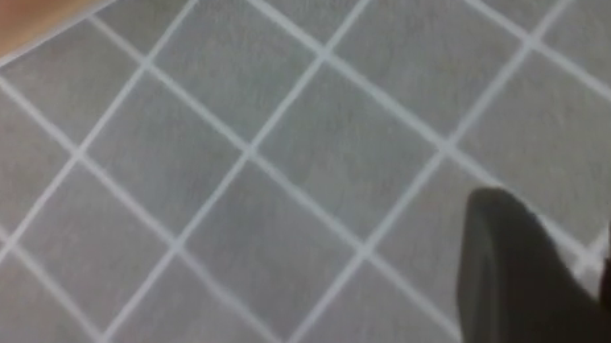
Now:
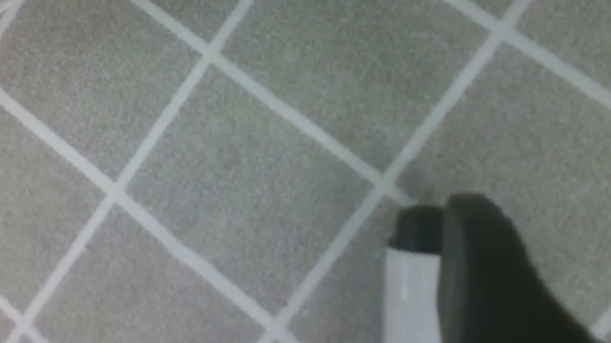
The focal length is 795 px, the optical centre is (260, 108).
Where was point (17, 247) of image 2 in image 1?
[247, 93]
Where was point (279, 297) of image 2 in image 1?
[450, 121]
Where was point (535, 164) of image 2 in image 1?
out of view
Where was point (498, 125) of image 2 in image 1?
out of view
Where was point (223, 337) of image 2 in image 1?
[407, 150]
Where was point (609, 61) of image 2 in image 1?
out of view
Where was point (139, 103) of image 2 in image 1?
out of view
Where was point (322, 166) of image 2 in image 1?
[485, 29]
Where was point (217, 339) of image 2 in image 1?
[401, 152]
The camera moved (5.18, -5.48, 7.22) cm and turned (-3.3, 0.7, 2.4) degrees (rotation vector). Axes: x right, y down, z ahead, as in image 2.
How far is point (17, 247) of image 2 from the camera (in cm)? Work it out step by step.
Same point in image 1: (247, 93)
Lens distortion: small
Corrected for the turn = (247, 93) rotated by (3.3, -0.7, -2.4) degrees = (236, 48)
Disparity in x = 236 - 17 = 219 px
Pixels from centre = 236 - 260 = -24 px
Depth = (focal length · move right - pixels from centre · move ahead) / disparity = (795 · 5.18 - (-24) · 7.22) / 219 = (4118.1 - (-173.28)) / 219 = 4291.38 / 219 = 19.6 cm
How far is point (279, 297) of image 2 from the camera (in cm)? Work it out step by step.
Same point in image 1: (450, 121)
Lens distortion: small
Corrected for the turn = (450, 121) rotated by (3.3, -0.7, -2.4) degrees = (439, 67)
Disparity in y = 67 - 297 = -230 px
Pixels from centre = 67 - 108 = -41 px
Depth = (focal length · move down - pixels from centre · move ahead) / disparity = (795 · (-5.48) - (-41) · 7.22) / (-230) = (-4356.6 - (-296.02)) / (-230) = -4060.58 / (-230) = 17.7 cm
